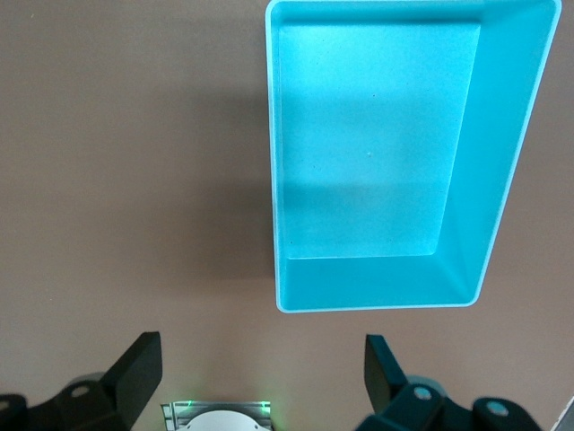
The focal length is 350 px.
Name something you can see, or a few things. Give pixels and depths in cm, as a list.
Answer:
- box (378,152): 43.2 cm

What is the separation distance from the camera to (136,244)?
1.561 feet

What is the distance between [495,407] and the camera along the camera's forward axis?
3.76 inches

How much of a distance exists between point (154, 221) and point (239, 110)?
0.611 ft

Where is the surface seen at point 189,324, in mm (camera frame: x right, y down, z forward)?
(-156, 169, 542)

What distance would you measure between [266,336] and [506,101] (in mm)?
453

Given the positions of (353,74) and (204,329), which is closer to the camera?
(353,74)

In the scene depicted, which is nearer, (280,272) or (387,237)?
(280,272)

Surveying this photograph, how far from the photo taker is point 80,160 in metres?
0.42

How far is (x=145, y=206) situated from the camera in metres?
0.45

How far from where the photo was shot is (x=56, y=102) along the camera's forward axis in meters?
0.39

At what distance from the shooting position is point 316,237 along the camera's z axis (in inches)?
18.97

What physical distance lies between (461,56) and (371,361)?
15.04 inches

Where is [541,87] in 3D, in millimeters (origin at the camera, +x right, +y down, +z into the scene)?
(298, -153, 406)

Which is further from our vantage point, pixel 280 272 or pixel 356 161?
pixel 356 161

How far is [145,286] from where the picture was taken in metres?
0.51

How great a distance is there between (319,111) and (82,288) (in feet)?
1.38

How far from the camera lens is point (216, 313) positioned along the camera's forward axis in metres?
0.54
